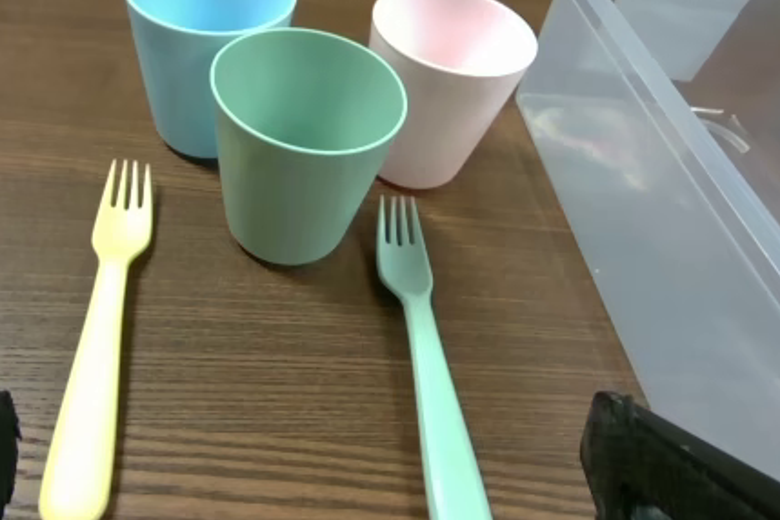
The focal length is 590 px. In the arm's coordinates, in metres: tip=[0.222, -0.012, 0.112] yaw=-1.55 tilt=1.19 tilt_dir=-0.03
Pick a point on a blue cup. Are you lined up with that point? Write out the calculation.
Blue cup: at (208, 37)
Where the gripper would land if it went straight down: below the picture
Offset right in the picture ≈ -0.034 m
Offset up in the picture ≈ 0.176 m
Picture right, in the arm's axes = (cos(yaw), sin(yaw)) = (cos(-1.55), sin(-1.55)) = (0.021, -1.000)
Picture up, in the arm's axes = (-sin(yaw), cos(yaw)) = (1.000, 0.021)
Move = offset right × picture right + offset up × picture up = -0.034 × (0.021, -1.000) + 0.176 × (1.000, 0.021) = (0.175, 0.038) m
Target = tip + move = (0.222, -0.012) + (0.175, 0.038) = (0.397, 0.026) m
Length of the move = √(0.175² + 0.038²) = 0.179 m
Lined up (within 0.02 m)? 0.179 ≥ 0.02, so no
